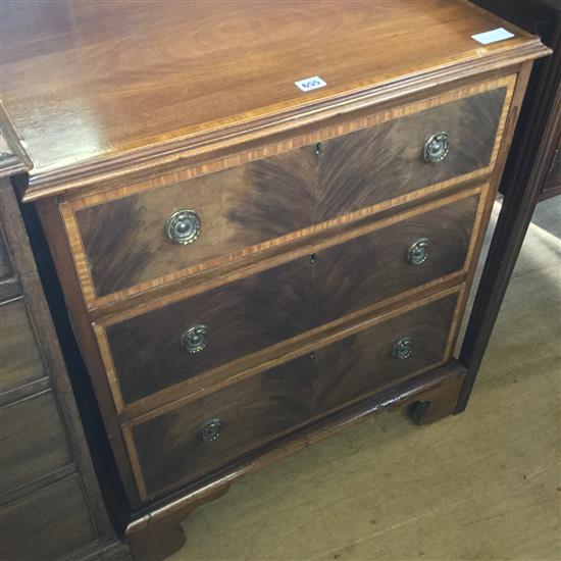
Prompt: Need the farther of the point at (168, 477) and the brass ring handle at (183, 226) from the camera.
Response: the point at (168, 477)

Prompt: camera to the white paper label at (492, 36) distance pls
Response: around 1.58m

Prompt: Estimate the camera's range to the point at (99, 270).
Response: around 1.46m

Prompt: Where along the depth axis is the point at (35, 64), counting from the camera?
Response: around 1.53m

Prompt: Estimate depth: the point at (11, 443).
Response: around 1.57m

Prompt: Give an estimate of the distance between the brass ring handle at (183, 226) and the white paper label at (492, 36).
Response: around 0.51m

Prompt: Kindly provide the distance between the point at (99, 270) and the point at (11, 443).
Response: around 0.30m

